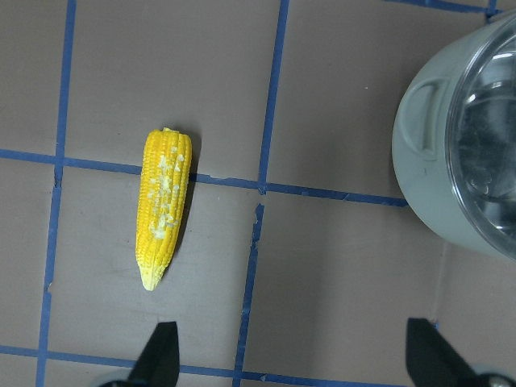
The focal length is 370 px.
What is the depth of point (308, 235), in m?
0.46
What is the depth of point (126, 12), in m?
0.42
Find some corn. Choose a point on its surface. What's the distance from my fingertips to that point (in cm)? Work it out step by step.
Where the fingertips would meet: pixel (289, 329), depth ≈ 16.0 cm
Corn: pixel (167, 152), depth ≈ 39.2 cm
Forward = object depth - fingertip depth = 39.2 - 16.0 = 23.2 cm
Right of the fingertips ≈ -11.0 cm
Down from the fingertips ≈ -10.2 cm
Distance = √(forward² + right² + down²) = √(23.2² + (-11.0)² + (-10.2)²) = 27.6 cm
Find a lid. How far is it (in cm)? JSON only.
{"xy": [480, 140], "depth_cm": 41.0}
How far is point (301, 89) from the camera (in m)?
0.44
